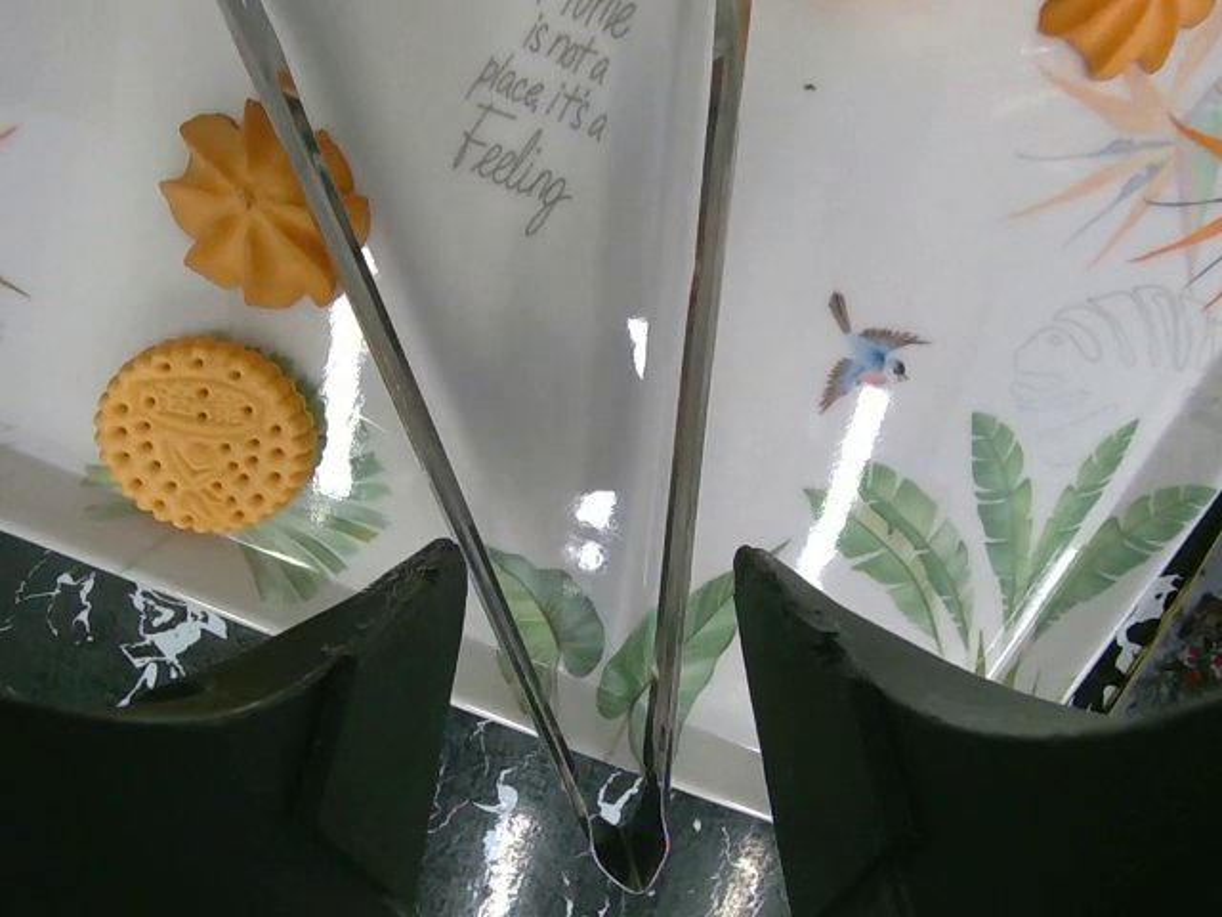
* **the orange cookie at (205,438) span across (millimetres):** 46
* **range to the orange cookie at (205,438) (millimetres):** 170
